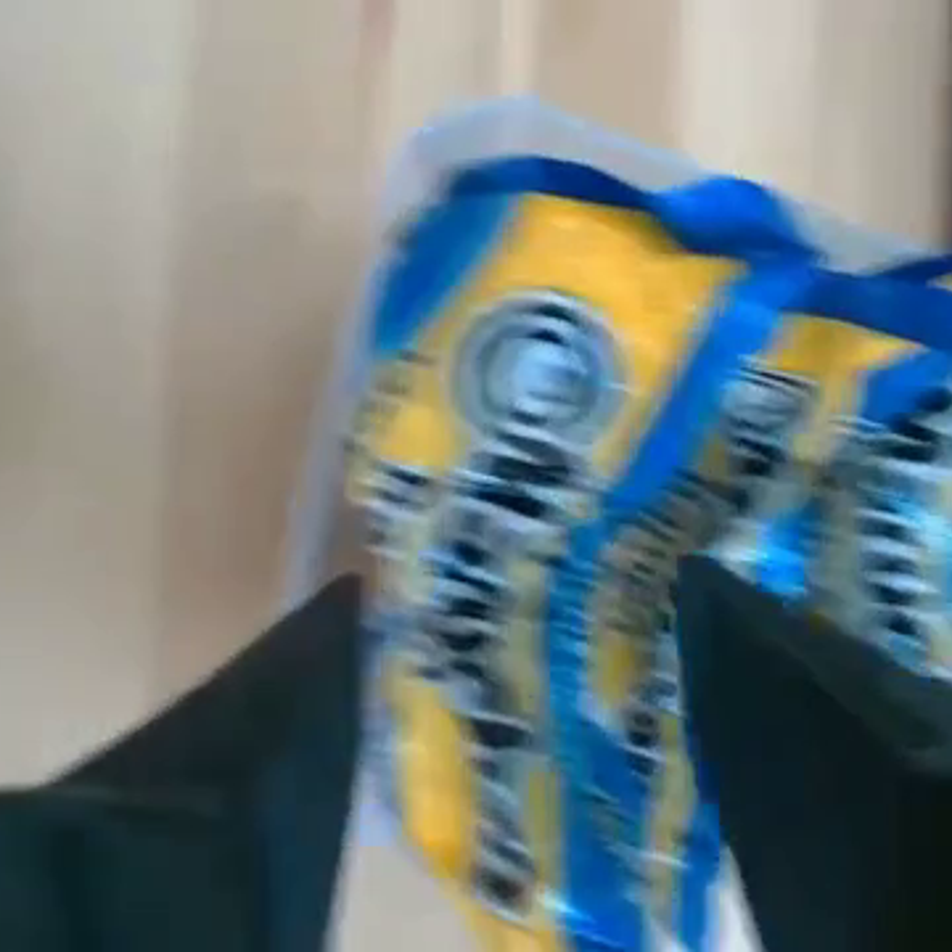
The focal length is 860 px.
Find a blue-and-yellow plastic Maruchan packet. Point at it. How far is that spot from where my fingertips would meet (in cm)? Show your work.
Where the fingertips would meet: pixel (508, 625), depth: about 10.9 cm
Blue-and-yellow plastic Maruchan packet: pixel (577, 294), depth: about 13.7 cm
Ahead = object depth - fingertip depth = 13.7 - 10.9 = 2.8 cm
Right of the fingertips: about 1.4 cm
Down from the fingertips: about -4.8 cm
Distance = sqrt(ahead^2 + right^2 + down^2) = sqrt(2.8^2 + 1.4^2 + (-4.8)^2) = 5.7 cm
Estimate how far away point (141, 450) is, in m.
0.211
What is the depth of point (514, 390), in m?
0.136
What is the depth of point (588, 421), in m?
0.135
